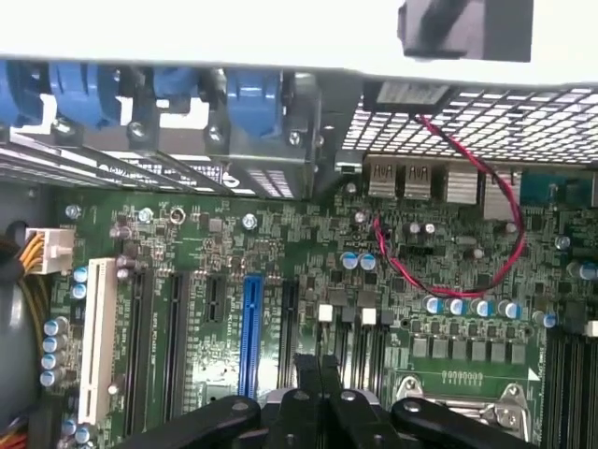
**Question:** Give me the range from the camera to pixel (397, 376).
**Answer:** approximately 199 millimetres

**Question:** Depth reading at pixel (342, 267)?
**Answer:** approximately 201 millimetres

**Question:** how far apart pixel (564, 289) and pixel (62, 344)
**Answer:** approximately 277 millimetres

